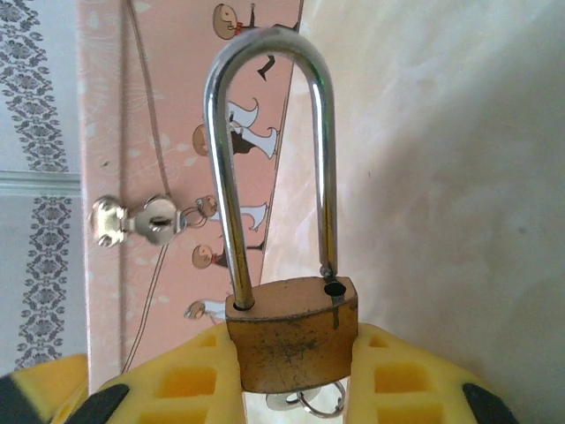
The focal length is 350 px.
1. how big is the padlock @ (291, 327) lengthwise
Measure in centimeters. Digits only.
6.4
2. What is the distance between the camera and the padlock @ (291, 327), in centimeters? Digits only.
7.6
3. From the camera, how far is the silver shackle @ (283, 41), in centimeters? Digits only.
6.3
4. How far is the padlock @ (291, 327) away from the silver shackle @ (283, 41), in centimeters? Digits only.
5.8
